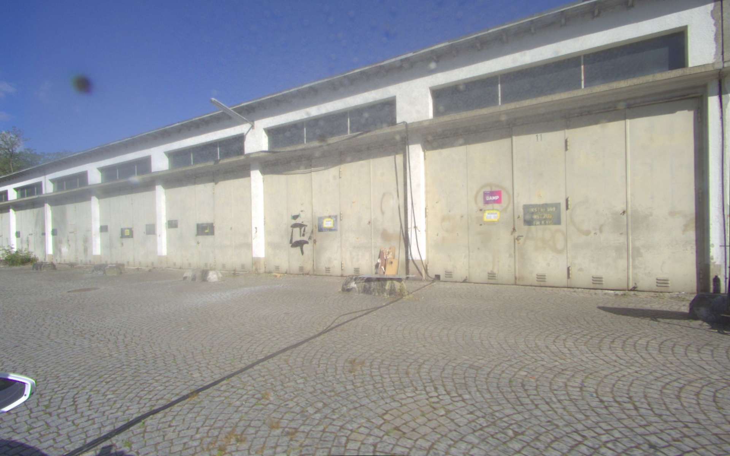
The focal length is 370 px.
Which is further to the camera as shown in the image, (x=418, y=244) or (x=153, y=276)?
(x=153, y=276)

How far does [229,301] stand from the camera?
7.69 metres

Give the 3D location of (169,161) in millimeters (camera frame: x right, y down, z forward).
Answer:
(-8401, -3018, 15979)

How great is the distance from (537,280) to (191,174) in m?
13.3

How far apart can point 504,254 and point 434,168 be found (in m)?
2.72

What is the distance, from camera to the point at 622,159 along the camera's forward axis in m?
7.49

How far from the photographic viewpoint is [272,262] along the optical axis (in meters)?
12.8

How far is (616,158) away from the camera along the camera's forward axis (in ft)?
24.7

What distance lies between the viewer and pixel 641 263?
737cm

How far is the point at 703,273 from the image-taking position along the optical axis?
685 centimetres

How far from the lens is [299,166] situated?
1204 centimetres

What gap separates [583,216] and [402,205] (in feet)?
14.0

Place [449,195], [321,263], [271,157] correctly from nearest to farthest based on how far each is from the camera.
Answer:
[449,195], [321,263], [271,157]

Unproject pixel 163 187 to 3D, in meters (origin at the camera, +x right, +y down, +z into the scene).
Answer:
(-8.67, -1.95, 16.04)

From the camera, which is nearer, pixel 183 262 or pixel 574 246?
pixel 574 246

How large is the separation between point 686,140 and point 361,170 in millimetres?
7225

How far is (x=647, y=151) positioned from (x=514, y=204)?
8.58 ft

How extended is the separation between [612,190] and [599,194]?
0.23m

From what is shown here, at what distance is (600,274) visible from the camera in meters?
7.74

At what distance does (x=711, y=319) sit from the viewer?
5.02m

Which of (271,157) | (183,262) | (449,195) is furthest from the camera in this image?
(183,262)

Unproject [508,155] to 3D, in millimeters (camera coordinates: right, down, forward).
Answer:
(3320, -1756, 8628)

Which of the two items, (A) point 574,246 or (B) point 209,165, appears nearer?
(A) point 574,246
